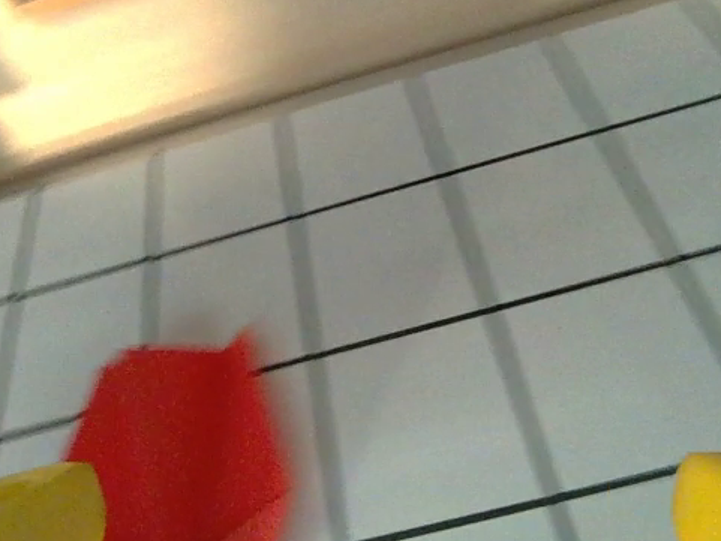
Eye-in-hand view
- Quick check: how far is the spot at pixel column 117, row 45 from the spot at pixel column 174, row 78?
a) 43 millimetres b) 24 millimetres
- a)
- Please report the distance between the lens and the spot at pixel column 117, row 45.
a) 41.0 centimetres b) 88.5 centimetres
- a)
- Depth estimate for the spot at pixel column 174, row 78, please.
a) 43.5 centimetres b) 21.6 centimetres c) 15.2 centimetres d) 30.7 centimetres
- a)
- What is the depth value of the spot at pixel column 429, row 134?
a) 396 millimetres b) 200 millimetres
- a)
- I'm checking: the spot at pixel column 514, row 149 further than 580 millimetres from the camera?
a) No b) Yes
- a)
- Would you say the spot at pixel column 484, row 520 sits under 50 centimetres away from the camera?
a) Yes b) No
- a)
